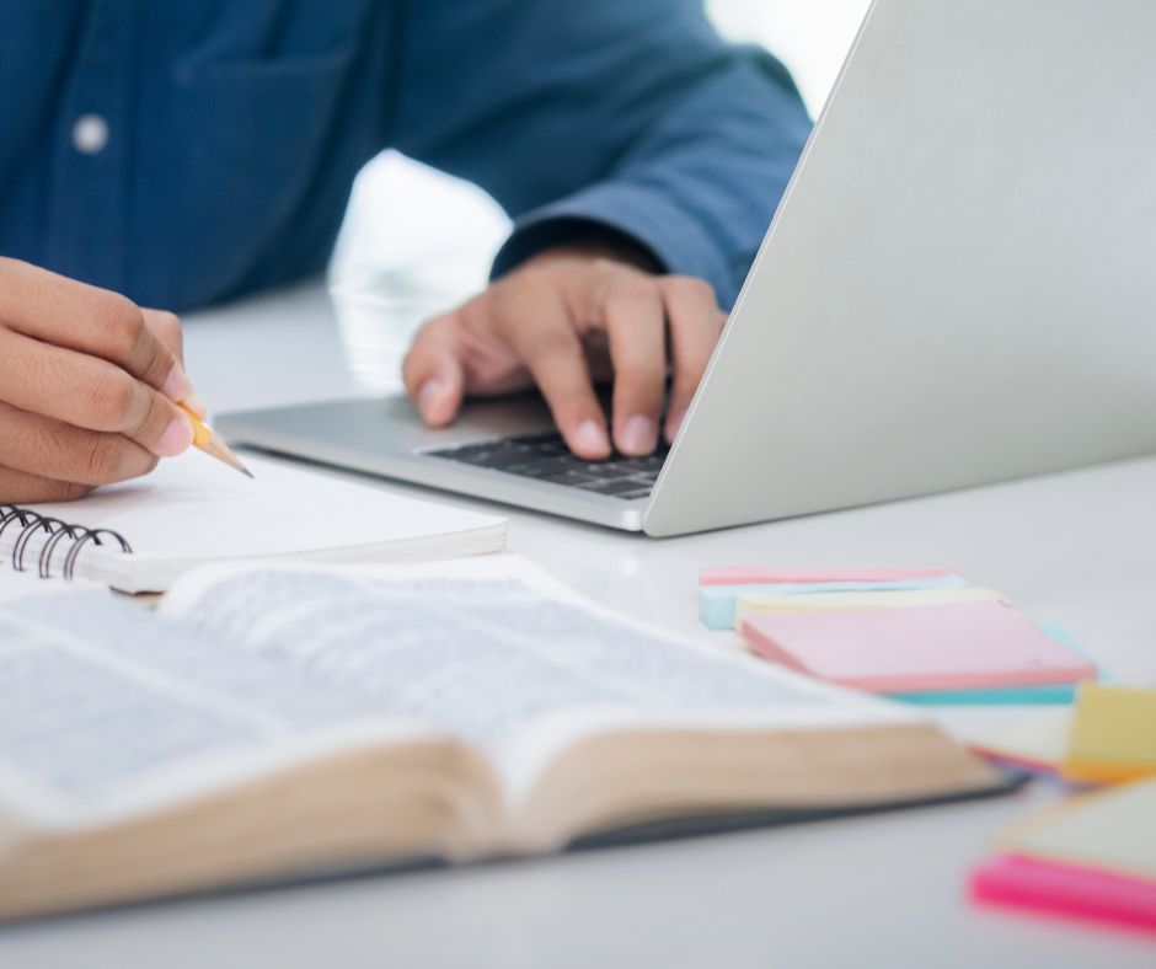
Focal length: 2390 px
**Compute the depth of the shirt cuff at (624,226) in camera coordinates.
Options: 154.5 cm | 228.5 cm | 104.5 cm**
104.5 cm

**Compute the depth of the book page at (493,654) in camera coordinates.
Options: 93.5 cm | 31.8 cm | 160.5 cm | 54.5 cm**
54.5 cm

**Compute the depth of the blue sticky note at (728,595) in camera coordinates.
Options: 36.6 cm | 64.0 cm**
64.0 cm

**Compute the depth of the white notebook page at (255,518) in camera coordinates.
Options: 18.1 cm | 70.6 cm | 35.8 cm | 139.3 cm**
70.6 cm

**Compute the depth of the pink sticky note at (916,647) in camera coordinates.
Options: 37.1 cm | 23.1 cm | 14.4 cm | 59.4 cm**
59.4 cm

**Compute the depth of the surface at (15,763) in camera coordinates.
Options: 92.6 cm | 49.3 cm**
49.3 cm

